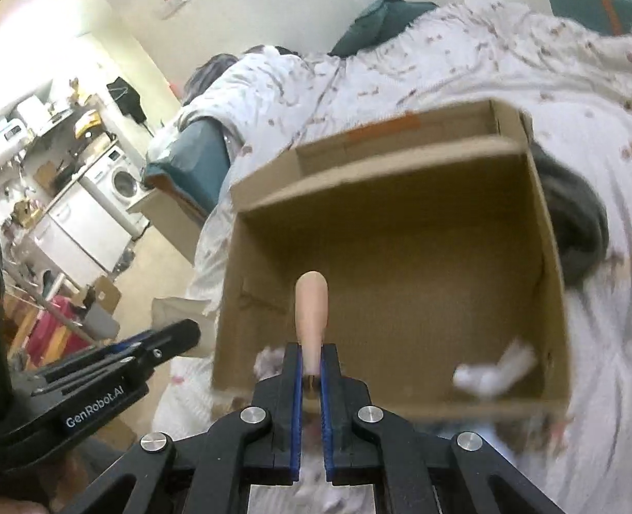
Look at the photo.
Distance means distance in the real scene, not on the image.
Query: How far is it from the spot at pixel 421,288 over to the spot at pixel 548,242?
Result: 5.8 inches
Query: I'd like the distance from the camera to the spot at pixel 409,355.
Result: 11.0 inches
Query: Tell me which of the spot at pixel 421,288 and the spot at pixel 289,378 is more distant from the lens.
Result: The spot at pixel 421,288
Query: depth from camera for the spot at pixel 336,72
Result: 44.2 inches
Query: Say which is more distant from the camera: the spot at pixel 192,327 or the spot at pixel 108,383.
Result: The spot at pixel 192,327
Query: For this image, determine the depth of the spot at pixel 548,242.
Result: 6.7 inches
